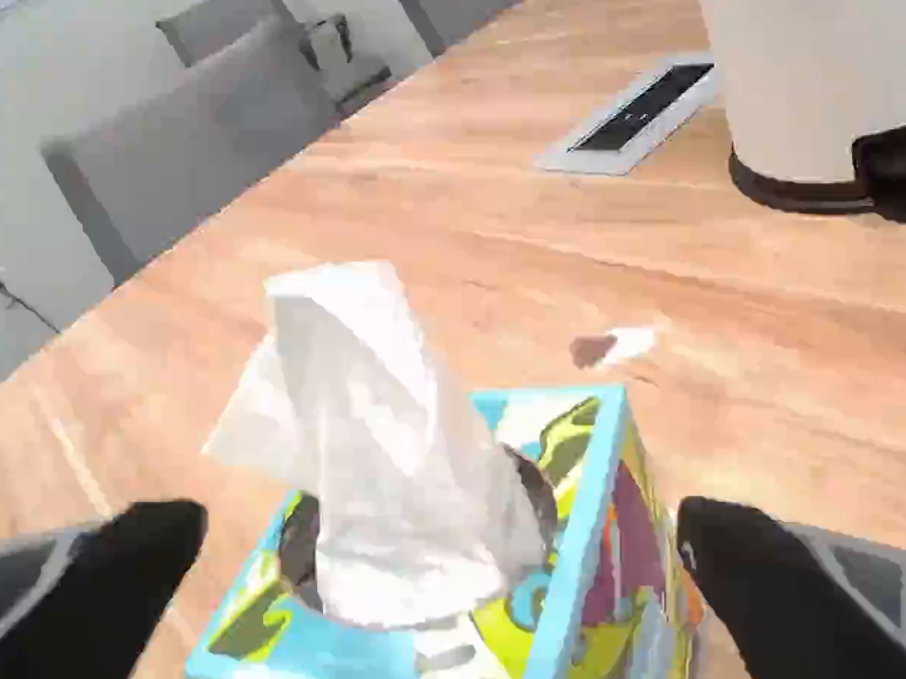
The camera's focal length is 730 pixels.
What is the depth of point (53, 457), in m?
0.626
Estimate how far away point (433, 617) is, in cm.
18.0
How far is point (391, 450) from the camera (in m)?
0.176
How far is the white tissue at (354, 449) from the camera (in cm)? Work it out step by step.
Real size ≈ 8.7 cm
Opposite edges: (272, 316), (456, 613)
Size in the image = √((456 - 272)² + (613 - 316)²) = 349 px
Depth = focal length · real size / size in the image = 730 · 8.7 / 349 = 18.2 cm
